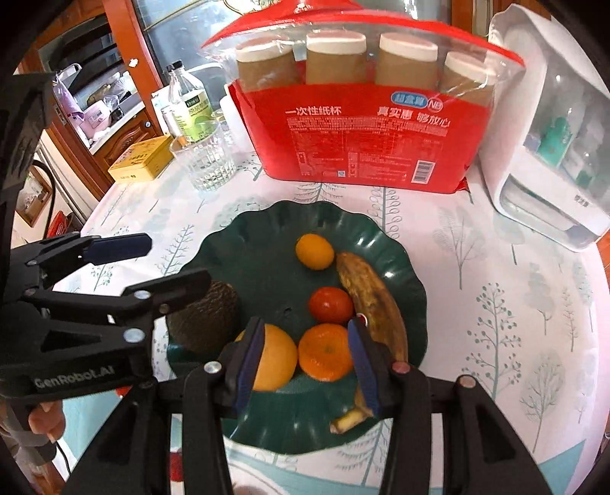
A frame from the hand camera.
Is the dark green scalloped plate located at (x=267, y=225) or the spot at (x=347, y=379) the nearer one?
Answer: Should be the spot at (x=347, y=379).
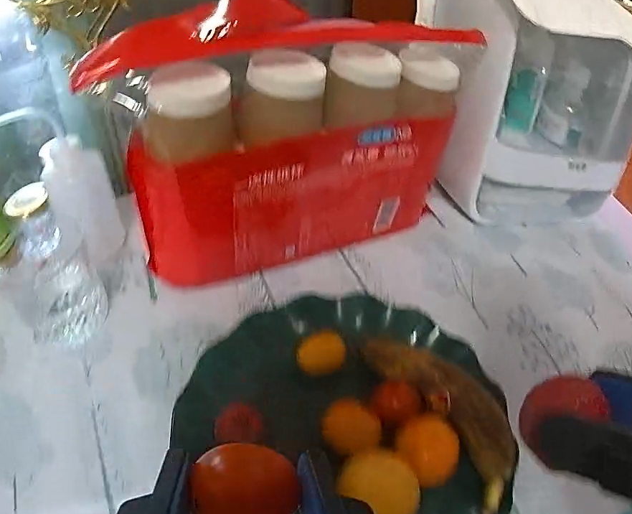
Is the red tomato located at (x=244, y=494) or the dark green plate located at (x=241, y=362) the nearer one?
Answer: Should be the red tomato.
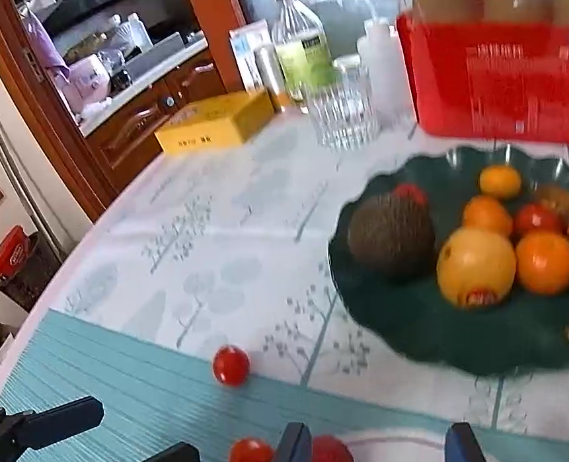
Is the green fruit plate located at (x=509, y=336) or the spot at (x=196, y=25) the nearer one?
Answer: Should be the green fruit plate located at (x=509, y=336).
